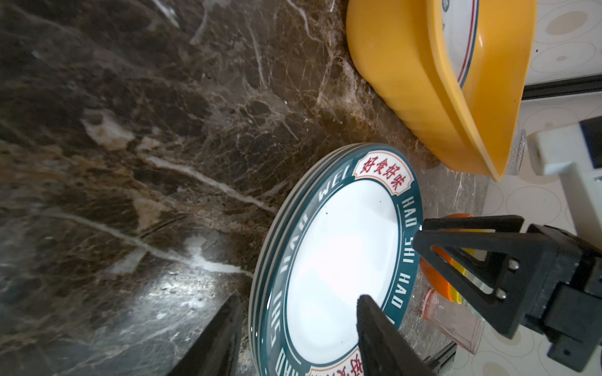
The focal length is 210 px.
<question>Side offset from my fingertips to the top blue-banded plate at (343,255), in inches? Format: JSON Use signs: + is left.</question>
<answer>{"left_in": -1.6}</answer>
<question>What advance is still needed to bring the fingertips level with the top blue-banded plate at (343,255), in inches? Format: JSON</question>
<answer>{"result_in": 3.1}</answer>
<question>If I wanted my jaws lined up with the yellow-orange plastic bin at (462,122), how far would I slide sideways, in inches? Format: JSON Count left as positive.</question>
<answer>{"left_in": -5.2}</answer>
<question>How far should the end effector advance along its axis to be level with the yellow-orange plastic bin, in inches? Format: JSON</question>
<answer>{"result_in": 4.2}</answer>
